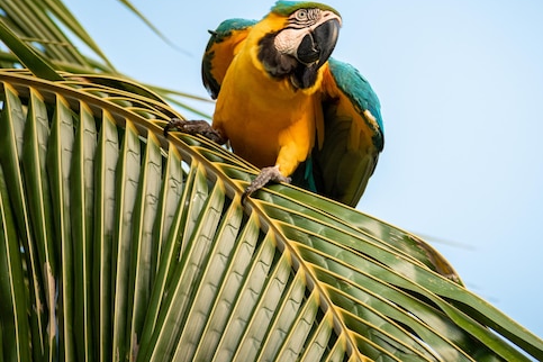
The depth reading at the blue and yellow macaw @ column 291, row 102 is 1.62 metres.
